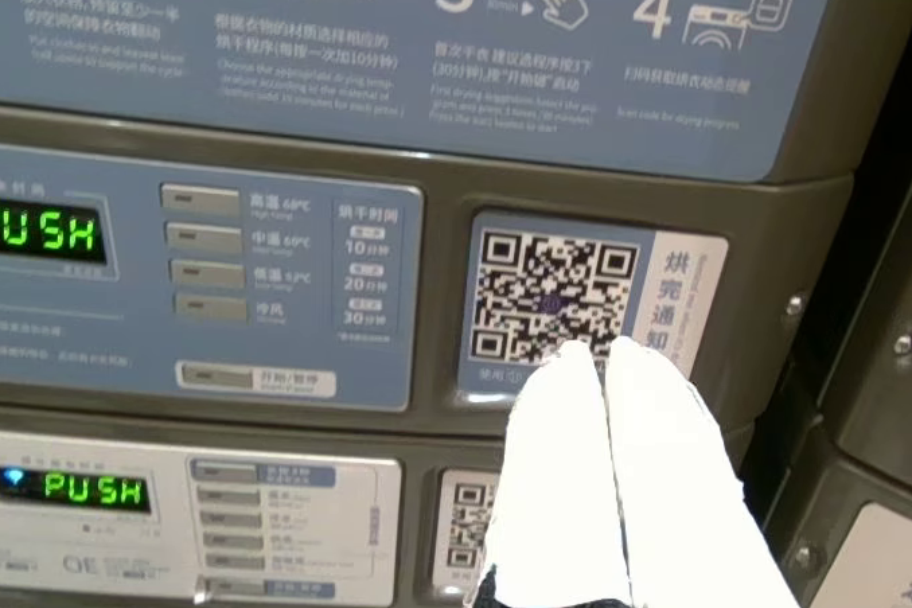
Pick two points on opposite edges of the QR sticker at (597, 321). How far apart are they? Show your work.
Physical span: about 10.0 cm
Endpoints: (465, 306), (703, 334)
Apparent span = sqrt((703 - 465)^2 + (334 - 306)^2) = 240 px
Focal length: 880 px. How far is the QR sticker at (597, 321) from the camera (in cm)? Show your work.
Distance = focal length * physical span / apparent span = 880 * 10.0 / 240 = 36.7 cm
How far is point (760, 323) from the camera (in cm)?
37.5
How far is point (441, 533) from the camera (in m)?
0.434
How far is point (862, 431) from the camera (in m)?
0.410
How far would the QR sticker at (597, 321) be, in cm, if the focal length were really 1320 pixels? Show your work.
Distance = focal length * physical span / apparent span = 1320 * 10.0 / 240 = 55.0 cm
